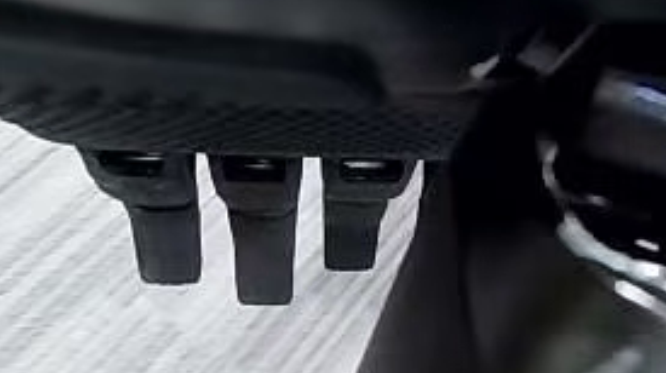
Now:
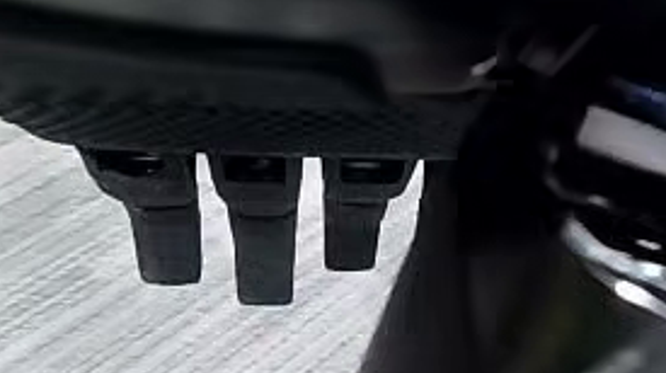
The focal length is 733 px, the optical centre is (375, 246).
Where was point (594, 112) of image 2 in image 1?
moved
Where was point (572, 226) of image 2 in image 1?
on the gripper
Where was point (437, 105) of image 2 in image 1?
on the gripper
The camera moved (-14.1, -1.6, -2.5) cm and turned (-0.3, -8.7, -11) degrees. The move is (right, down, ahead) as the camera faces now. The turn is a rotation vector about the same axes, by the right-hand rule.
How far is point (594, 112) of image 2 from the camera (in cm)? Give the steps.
Match in image 1: it moved, so can't triangulate
Estimated depth ≈ 6.6 cm
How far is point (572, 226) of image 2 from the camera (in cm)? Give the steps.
Match in image 1: it moves with the camera, so can't triangulate
Estimated depth ≈ 6.1 cm
